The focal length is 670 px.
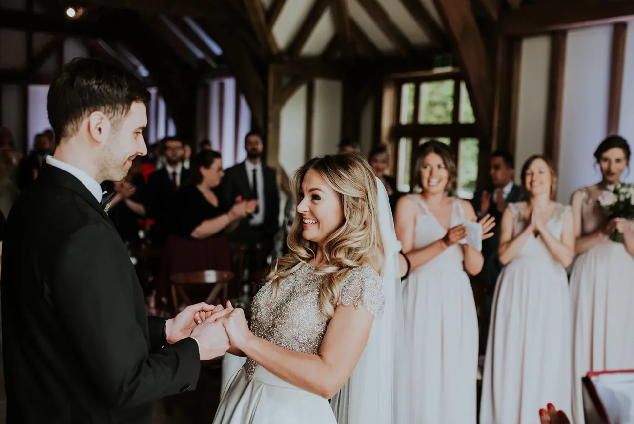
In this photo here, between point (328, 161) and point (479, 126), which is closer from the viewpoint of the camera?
point (328, 161)

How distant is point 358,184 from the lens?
206 cm

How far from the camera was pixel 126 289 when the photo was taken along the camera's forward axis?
1.47 m

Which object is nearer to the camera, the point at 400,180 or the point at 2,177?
the point at 2,177

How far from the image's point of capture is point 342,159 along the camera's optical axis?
2088 mm

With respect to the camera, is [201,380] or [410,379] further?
[201,380]

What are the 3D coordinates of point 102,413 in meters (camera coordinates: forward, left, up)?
(1.52, 0.49, -0.46)

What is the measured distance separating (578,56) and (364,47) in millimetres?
3543

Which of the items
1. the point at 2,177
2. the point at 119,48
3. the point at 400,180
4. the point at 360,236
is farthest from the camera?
the point at 119,48

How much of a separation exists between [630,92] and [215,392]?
15.1ft

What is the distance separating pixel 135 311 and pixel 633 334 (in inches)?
143

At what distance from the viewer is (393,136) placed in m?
9.66

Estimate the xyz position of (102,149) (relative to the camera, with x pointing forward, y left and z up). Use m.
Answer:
(1.56, 0.50, 0.15)

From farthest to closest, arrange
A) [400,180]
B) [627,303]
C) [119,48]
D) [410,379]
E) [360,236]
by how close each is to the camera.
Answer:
[119,48] → [400,180] → [627,303] → [410,379] → [360,236]

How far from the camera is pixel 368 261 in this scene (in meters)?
2.05

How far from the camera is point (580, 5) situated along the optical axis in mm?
6342

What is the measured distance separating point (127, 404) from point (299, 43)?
28.2 feet

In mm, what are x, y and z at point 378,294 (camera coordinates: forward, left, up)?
(1928, -178, -240)

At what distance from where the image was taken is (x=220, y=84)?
43.4 feet

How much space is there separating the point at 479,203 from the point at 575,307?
6.77ft

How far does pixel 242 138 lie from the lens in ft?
41.7

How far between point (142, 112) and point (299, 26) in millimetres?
8207

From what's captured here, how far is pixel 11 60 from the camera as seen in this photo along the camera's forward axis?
48.5 feet
